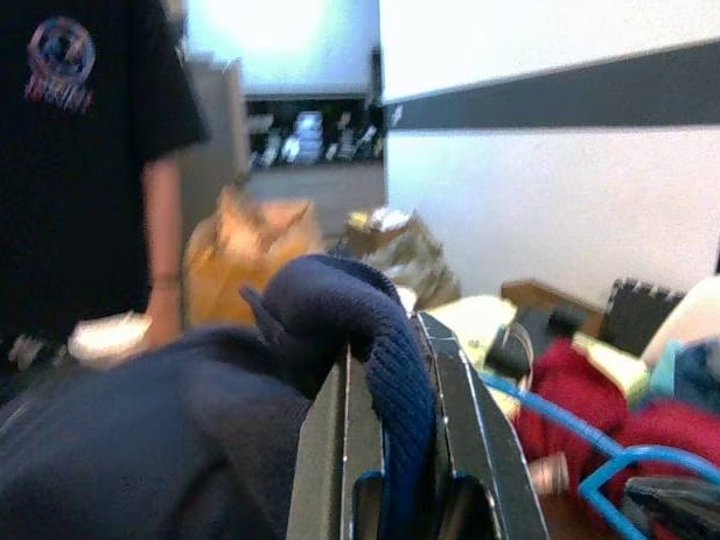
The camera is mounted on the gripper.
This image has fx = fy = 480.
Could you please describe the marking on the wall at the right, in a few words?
A wide dark horizontal stripe
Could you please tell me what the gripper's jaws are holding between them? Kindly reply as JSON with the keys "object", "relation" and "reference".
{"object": "dark blue cloth", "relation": "between", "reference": "gripper jaws"}
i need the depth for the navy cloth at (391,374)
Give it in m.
0.073
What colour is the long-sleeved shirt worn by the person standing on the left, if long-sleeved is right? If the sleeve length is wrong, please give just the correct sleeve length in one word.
Short
